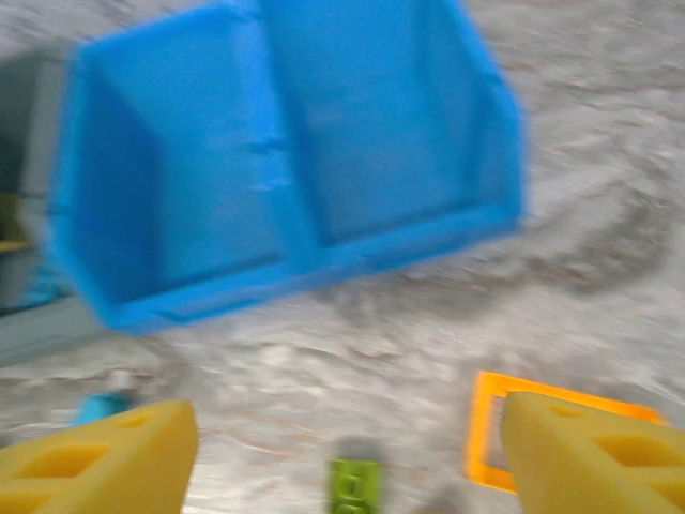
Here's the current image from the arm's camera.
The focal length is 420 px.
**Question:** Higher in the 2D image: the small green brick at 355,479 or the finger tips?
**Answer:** the finger tips

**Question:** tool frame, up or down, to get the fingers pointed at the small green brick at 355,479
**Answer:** down

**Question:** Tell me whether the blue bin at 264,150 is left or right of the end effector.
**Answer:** left

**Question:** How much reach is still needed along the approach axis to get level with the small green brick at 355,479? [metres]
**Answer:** 0.104 metres

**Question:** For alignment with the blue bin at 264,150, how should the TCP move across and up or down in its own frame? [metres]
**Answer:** 0.050 metres left, 0.021 metres up

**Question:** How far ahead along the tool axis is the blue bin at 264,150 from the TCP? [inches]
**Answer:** 7.7 inches

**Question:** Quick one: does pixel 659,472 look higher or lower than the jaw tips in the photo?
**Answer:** lower

